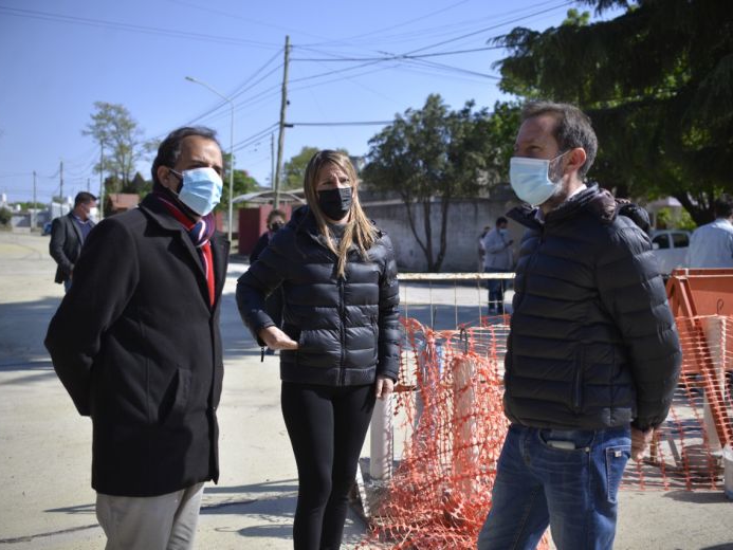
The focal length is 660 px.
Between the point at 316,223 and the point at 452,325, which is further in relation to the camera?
the point at 452,325

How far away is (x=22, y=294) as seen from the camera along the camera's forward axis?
14.9 metres

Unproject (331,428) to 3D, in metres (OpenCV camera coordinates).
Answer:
(-0.15, 0.66, 2.81)

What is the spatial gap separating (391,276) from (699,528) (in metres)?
2.32

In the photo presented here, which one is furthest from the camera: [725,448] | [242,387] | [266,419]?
[242,387]

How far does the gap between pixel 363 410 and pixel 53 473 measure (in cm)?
256

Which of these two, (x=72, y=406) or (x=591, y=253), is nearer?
(x=591, y=253)

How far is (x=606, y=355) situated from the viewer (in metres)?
2.06

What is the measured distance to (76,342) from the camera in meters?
1.99

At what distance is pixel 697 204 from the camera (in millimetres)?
24787

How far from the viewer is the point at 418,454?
3.79 metres

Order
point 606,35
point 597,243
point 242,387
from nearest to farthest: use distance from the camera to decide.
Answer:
1. point 597,243
2. point 242,387
3. point 606,35

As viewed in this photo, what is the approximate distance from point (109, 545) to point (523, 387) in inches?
56.4

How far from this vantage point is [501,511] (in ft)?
7.59

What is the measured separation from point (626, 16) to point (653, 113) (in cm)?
182

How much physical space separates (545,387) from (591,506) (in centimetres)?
39

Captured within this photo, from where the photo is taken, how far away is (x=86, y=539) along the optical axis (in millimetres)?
3445

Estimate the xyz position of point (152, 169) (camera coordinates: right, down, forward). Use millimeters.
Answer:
(-769, -379, 2378)

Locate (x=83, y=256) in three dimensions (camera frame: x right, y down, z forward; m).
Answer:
(-0.87, -0.06, 2.03)

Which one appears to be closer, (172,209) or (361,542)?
(172,209)

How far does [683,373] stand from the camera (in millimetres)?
4518

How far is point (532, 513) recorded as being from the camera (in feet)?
7.48

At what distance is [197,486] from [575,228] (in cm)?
155
